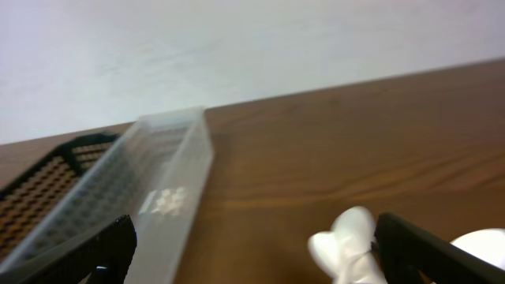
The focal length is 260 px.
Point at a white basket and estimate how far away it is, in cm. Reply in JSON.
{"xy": [143, 182], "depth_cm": 40.9}
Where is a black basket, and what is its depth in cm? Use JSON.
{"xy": [30, 196], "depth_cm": 35.4}
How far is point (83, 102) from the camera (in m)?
0.656
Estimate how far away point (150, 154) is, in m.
0.436
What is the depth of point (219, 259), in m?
0.276
